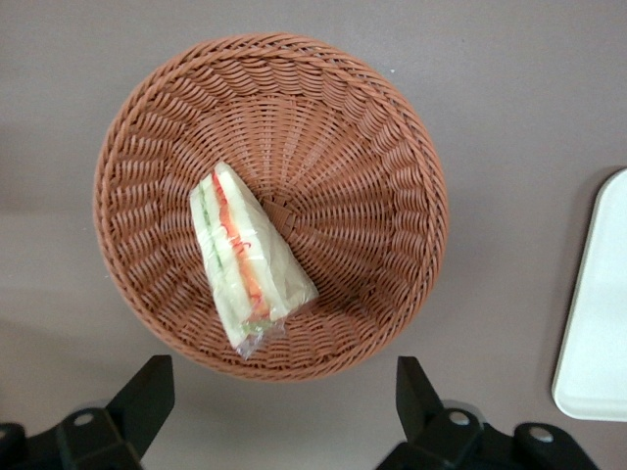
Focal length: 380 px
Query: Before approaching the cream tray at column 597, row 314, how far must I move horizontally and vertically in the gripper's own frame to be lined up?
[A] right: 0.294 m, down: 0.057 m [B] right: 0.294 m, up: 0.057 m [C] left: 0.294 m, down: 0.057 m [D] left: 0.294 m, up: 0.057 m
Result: A
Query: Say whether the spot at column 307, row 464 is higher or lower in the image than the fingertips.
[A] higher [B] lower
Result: B
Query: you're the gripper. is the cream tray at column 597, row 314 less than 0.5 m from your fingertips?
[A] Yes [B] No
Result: A
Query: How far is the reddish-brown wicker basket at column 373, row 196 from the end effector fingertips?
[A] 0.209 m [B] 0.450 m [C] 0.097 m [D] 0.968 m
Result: A
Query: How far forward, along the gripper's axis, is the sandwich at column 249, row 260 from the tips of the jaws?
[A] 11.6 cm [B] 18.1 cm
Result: A
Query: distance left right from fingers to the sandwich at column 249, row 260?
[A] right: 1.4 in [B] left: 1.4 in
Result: B
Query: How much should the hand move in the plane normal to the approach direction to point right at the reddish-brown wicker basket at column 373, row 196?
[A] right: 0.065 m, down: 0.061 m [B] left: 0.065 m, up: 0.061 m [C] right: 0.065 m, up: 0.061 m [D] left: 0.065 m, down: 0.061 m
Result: C
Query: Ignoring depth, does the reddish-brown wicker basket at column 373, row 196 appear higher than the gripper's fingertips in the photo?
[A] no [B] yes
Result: B
